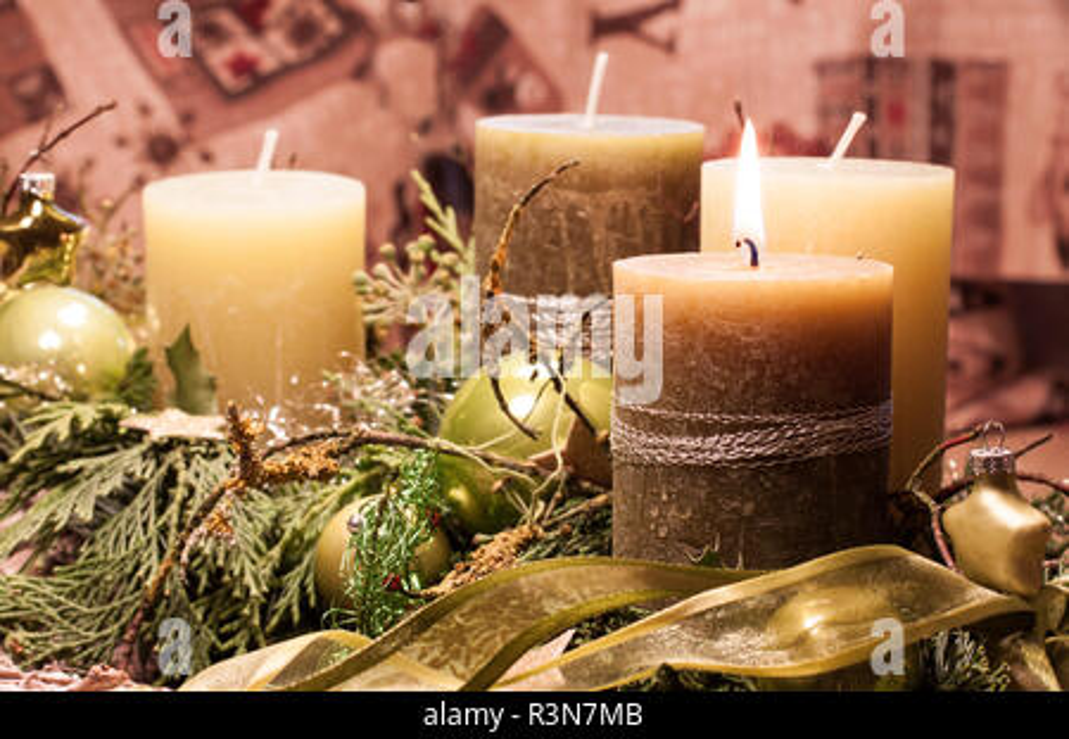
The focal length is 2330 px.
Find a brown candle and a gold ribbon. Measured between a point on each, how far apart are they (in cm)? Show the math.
Brown candle: at (751, 407), depth ≈ 57.5 cm
Gold ribbon: at (675, 633), depth ≈ 56.2 cm
Offset in the image plane ≈ 5.8 cm
Depth offset = 57.5 − 56.2 = 1.3 cm
Straight-line distance = √(offset in the image plane² + depth offset²) = √(5.8² + 1.3²) = 5.9 cm
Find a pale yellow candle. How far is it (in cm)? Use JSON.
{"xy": [870, 231], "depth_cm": 65.3}
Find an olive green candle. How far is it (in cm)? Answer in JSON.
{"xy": [585, 198], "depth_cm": 73.3}
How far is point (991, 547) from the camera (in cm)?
55.8
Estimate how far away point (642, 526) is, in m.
0.597
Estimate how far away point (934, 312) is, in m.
0.663
